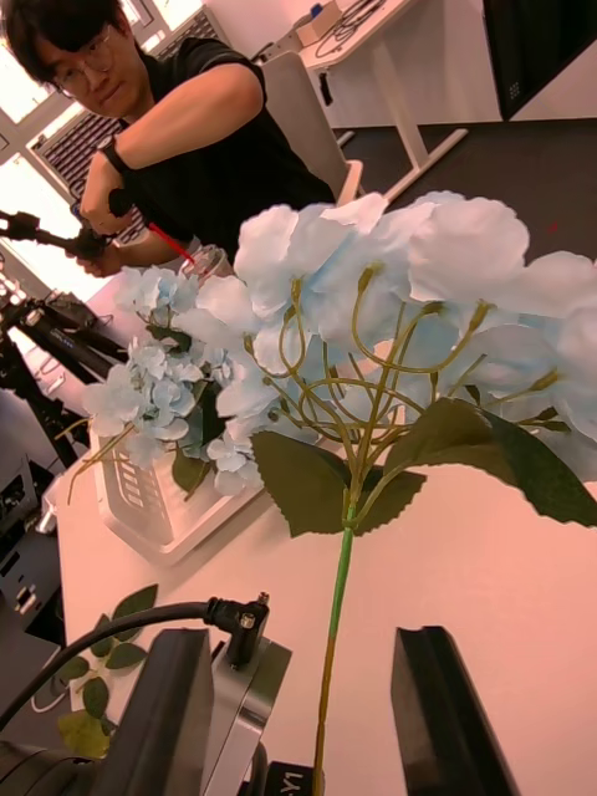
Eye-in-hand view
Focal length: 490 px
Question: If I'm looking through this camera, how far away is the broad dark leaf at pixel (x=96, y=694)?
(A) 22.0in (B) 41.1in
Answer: A

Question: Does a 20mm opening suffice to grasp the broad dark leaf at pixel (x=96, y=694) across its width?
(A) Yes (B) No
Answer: B

